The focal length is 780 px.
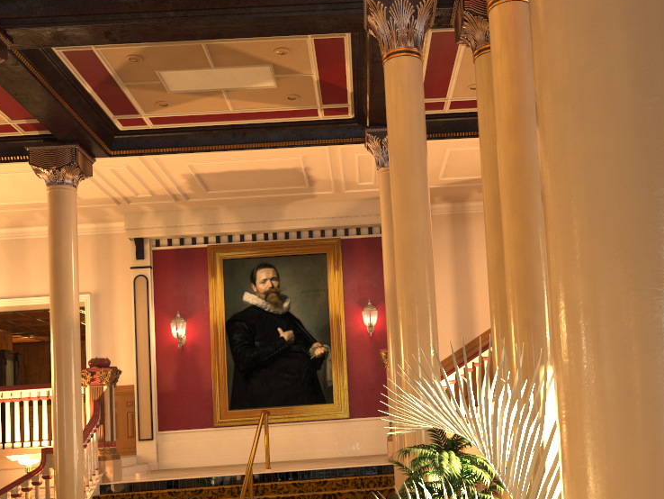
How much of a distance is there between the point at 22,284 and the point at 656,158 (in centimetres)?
1583

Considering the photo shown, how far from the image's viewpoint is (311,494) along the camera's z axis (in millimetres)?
9987

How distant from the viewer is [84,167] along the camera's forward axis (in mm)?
10713

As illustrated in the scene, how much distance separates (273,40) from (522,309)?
14.3ft

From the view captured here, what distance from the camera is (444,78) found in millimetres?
9825

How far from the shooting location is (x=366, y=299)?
14985 millimetres

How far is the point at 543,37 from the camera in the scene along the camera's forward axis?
4.37 ft

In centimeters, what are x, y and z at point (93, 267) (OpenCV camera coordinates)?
(-457, 40, 1562)

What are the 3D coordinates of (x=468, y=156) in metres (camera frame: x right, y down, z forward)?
(2.20, -1.49, 12.91)

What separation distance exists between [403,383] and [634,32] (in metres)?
5.70

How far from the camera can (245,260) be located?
1524 centimetres

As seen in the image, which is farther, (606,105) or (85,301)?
(85,301)

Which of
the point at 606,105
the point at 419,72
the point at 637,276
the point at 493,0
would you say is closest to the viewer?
the point at 637,276

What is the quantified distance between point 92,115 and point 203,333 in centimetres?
572

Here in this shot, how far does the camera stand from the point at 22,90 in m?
9.02

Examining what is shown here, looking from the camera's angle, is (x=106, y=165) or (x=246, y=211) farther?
(x=246, y=211)

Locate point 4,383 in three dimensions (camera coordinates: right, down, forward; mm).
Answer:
(-7149, 2972, 17591)

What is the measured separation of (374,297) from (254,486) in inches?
217

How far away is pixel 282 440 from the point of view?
14.4 meters

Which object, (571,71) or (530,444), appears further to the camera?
(530,444)

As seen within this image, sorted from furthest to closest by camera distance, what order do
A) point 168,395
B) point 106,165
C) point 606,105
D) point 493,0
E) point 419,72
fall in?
point 168,395
point 106,165
point 419,72
point 493,0
point 606,105

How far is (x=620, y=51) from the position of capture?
1.20 meters

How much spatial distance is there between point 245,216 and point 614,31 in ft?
45.9
